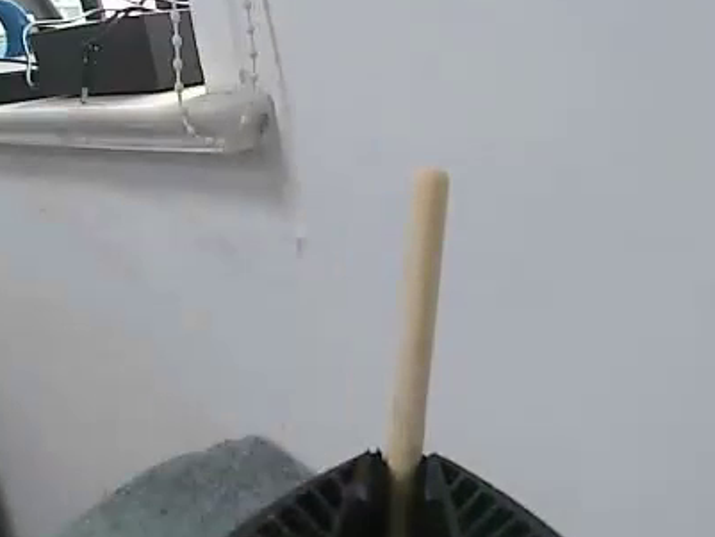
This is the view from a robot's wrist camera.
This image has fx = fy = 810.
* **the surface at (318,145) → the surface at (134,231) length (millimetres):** 240
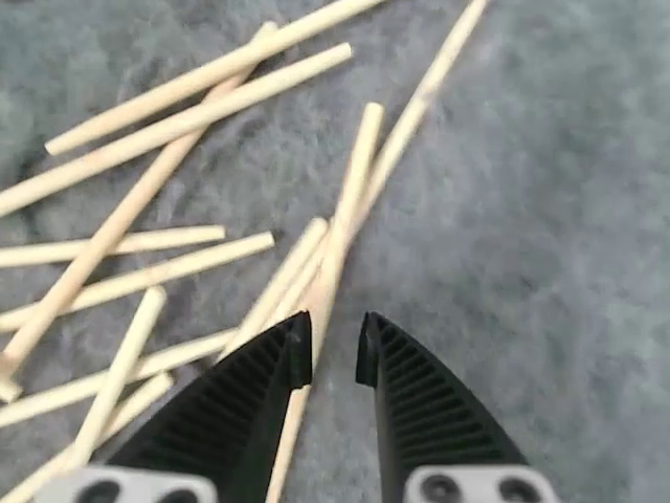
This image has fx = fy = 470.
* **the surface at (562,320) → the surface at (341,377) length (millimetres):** 84
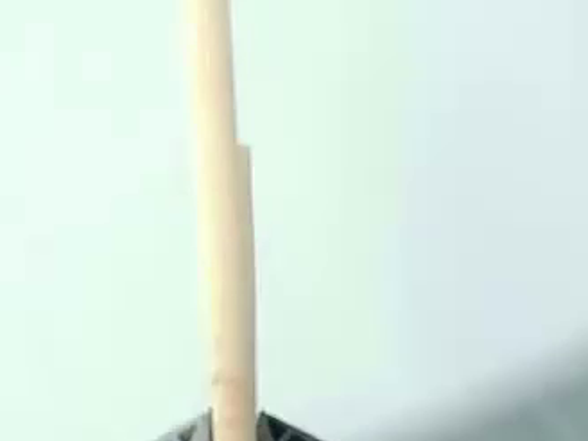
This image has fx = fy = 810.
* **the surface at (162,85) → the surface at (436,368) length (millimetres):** 268
